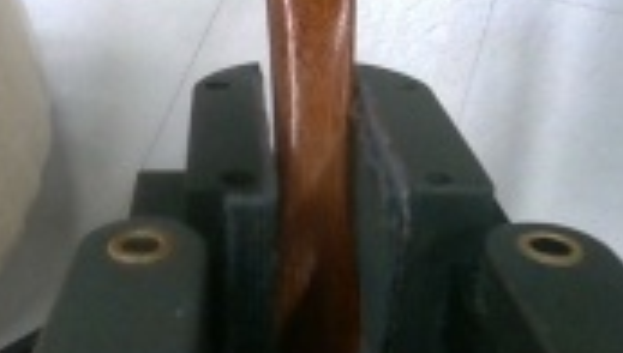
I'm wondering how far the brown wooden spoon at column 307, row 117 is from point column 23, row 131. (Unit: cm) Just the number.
13.4
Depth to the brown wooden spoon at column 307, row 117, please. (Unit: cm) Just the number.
9.9
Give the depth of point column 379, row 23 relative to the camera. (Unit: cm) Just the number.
27.5
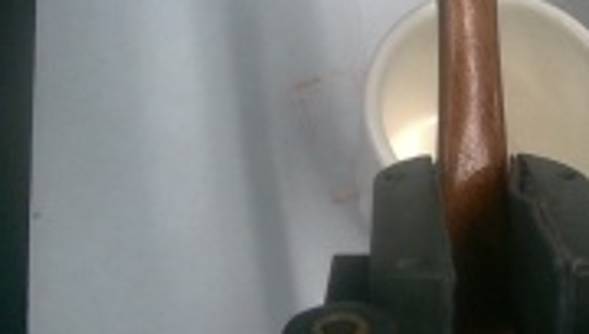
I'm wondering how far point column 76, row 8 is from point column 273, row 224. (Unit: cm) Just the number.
10.1
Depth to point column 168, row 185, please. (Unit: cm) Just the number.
23.2
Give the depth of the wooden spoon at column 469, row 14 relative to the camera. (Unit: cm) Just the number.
9.8
